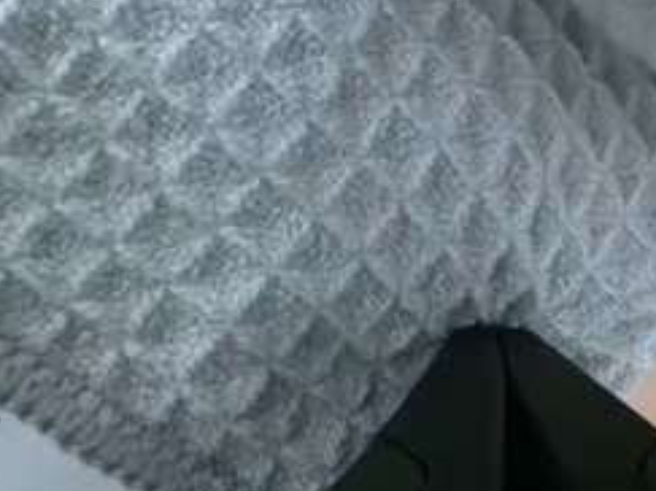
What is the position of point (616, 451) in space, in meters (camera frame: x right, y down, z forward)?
(0.024, 0.017, 0.070)

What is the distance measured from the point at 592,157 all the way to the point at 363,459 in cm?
5.3

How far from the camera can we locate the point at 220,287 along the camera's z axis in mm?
90

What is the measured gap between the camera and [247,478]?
9.5cm

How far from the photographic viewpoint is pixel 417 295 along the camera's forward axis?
0.098 m

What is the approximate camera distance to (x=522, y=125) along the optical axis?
0.332ft

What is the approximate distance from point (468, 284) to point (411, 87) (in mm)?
24

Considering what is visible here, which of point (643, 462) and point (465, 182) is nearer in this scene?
point (643, 462)

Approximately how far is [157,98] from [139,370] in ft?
0.088

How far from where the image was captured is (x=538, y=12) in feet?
0.333

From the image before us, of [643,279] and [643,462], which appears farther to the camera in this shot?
[643,279]

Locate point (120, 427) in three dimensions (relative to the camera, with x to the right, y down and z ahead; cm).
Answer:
(-2.0, 1.8, 8.9)

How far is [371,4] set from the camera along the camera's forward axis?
0.095 metres

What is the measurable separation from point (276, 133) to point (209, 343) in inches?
0.89

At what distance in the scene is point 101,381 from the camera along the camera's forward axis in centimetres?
8.8

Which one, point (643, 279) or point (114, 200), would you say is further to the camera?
point (643, 279)

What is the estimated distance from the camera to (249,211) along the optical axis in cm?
9.1

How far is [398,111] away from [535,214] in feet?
0.070

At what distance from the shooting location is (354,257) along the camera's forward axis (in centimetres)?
9.5

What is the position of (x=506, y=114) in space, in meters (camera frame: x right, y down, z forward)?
(0.021, -0.015, 0.101)

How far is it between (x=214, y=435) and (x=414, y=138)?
3.8cm
